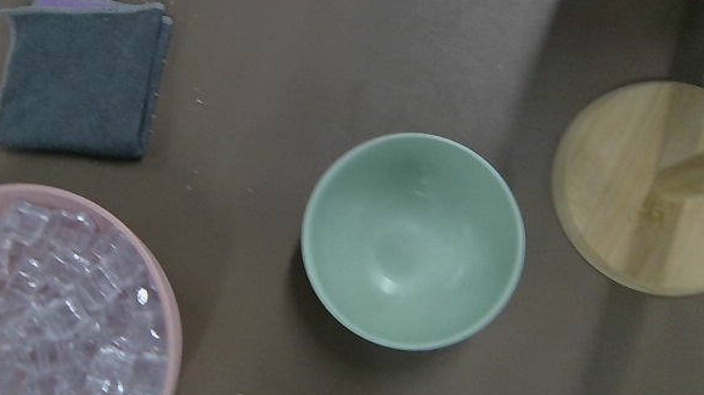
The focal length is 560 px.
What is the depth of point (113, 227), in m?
0.324
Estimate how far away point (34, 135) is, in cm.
42.7
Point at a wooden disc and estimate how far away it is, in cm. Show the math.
Position in the image: (638, 187)
Edge pixels: (628, 85), (628, 287)
Span in pixels = 287 - 85 = 202 px
Real span ~ 14.1 cm
Distance = focal length * real span / span in pixels = 560 * 14.1 / 202 = 39.1 cm
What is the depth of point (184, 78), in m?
0.438
